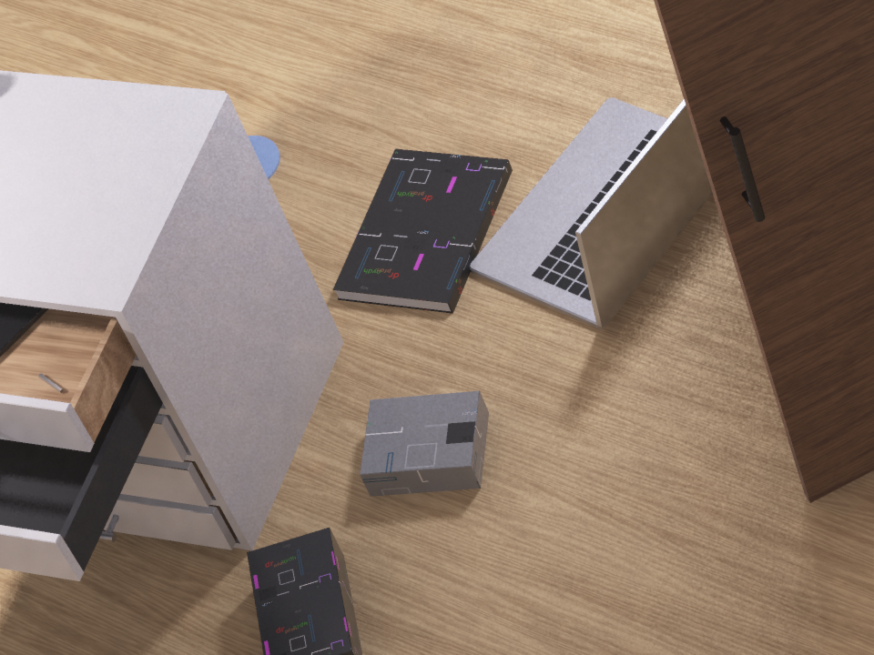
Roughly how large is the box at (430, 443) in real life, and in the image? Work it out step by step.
Actual size ~ 14.7 cm
Opposite edges: (363, 448), (486, 439)
Size in the image = sqrt((486 - 363)**2 + (448 - 439)**2) = 123 px
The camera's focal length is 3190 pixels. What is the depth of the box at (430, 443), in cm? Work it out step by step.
Depth = focal length * actual size / size in the image = 3190 * 14.7 / 123 = 381.2 cm
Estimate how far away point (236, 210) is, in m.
3.695
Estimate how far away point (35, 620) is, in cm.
385.2
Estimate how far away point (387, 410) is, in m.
3.848
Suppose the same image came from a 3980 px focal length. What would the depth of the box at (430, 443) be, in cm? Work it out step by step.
Depth = focal length * actual size / size in the image = 3980 * 14.7 / 123 = 475.7 cm
